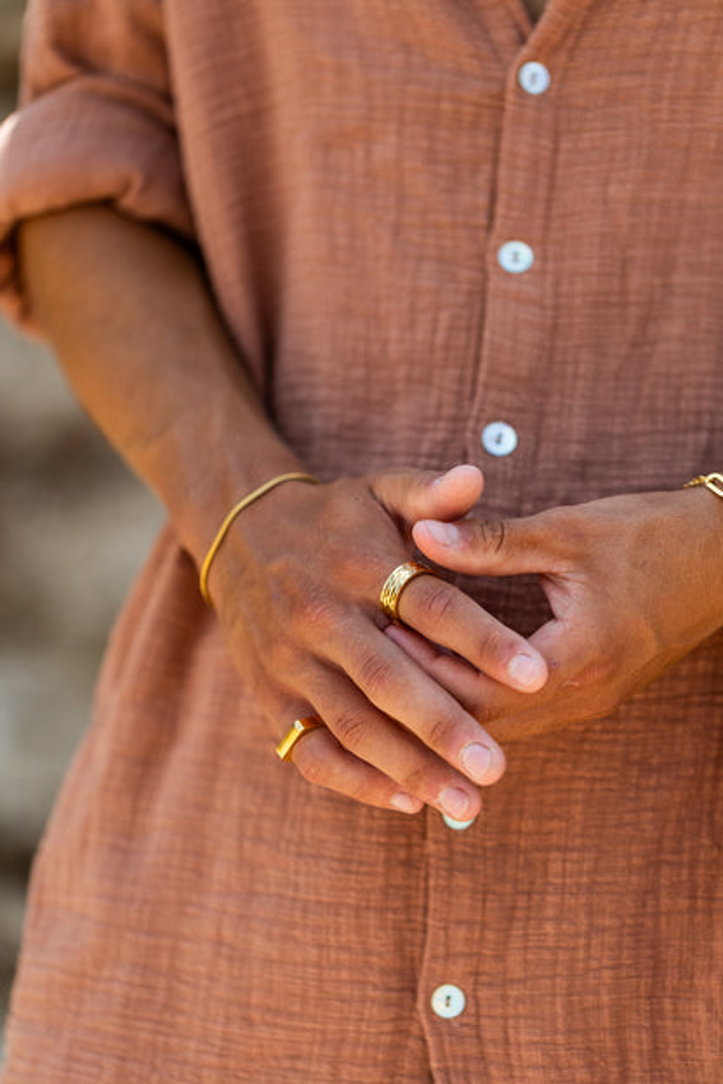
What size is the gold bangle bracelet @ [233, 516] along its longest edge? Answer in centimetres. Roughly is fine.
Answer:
Around 6 cm.
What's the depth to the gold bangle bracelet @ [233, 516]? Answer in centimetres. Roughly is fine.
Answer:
Around 83 cm.
